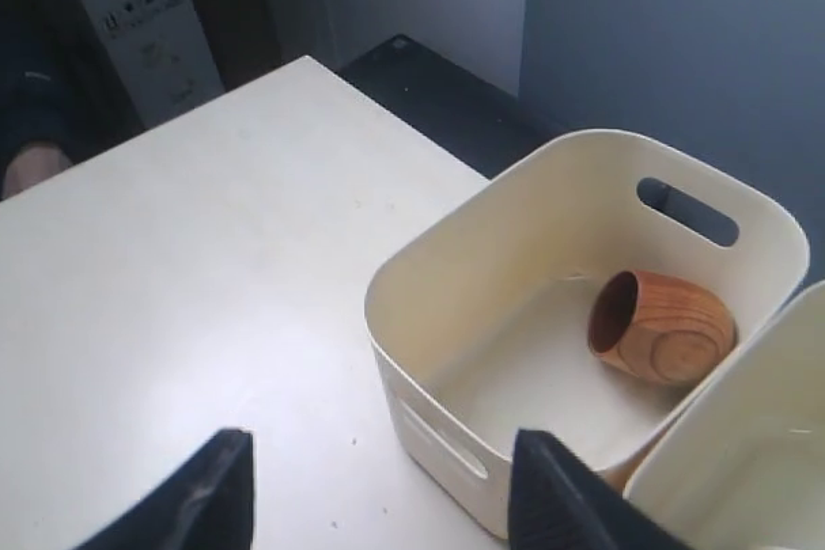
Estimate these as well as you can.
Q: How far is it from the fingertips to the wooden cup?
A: From the end effector fingertips to the wooden cup it is 14.1 inches.
